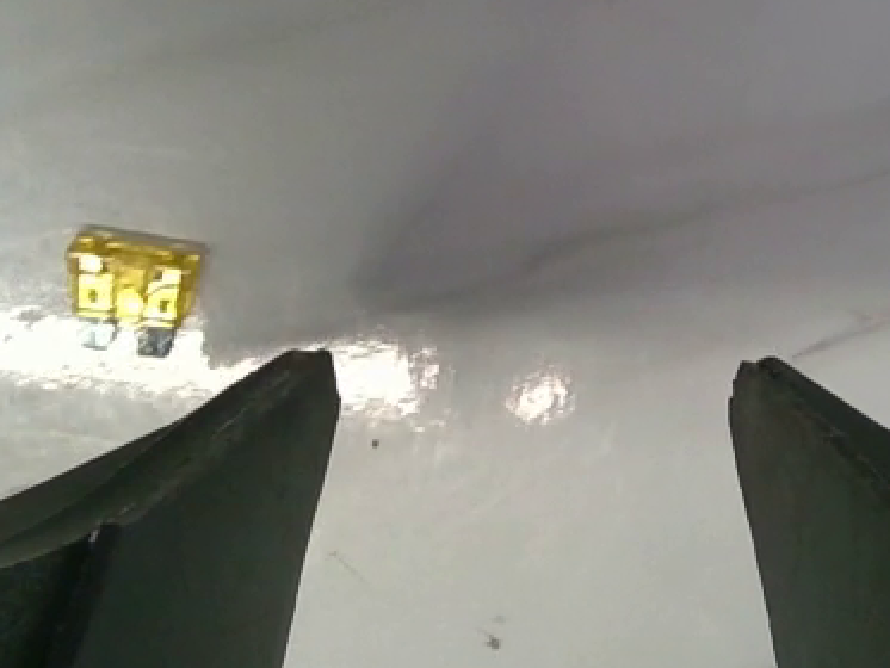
Q: how far in front of the tool tip is the yellow fuse located at (132, 280), along the approach
A. 79 mm
B. 23 mm
C. 12 mm
D. 42 mm
A: C. 12 mm
Q: Does reaching the yellow fuse located at (132, 280) mean moving the hand left or right?
A. right
B. left
A: B. left
